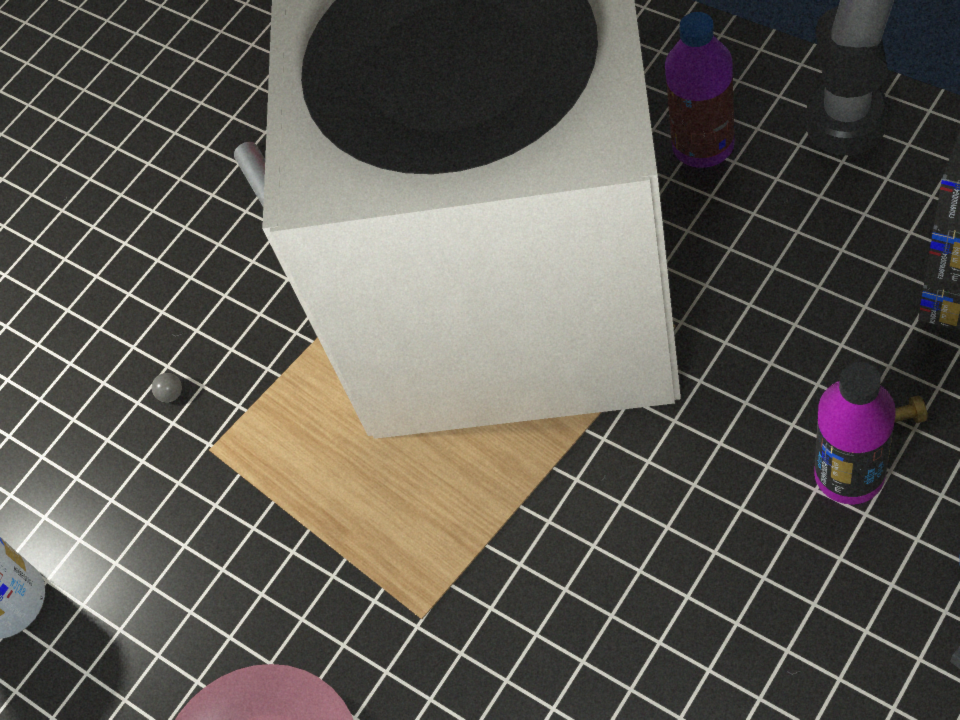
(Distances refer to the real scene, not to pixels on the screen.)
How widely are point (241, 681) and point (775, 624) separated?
44.5cm

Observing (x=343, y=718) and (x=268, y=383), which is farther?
(x=268, y=383)

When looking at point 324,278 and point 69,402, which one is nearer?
point 324,278

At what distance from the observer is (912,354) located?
4.239 feet

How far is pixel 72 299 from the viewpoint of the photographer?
1.481 meters

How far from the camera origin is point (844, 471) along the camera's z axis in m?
1.181

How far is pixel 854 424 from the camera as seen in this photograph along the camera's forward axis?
1126 millimetres

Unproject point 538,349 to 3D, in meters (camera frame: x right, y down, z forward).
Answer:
(0.049, -0.009, 1.215)

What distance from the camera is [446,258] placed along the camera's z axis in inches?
43.14

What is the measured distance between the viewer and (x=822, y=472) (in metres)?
1.212

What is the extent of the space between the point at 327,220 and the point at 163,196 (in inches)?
20.83

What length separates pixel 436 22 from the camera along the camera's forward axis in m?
1.128

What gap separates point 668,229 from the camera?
4.601ft

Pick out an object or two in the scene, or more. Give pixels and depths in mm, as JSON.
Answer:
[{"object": "bottle", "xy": [854, 435], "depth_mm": 1132}, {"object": "plate", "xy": [445, 78], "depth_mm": 1098}]

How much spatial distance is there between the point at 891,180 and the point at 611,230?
43.7 cm

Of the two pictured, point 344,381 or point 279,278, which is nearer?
point 344,381

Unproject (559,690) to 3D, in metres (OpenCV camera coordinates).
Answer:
(0.065, 0.270, 1.193)

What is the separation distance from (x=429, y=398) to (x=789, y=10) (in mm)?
1367
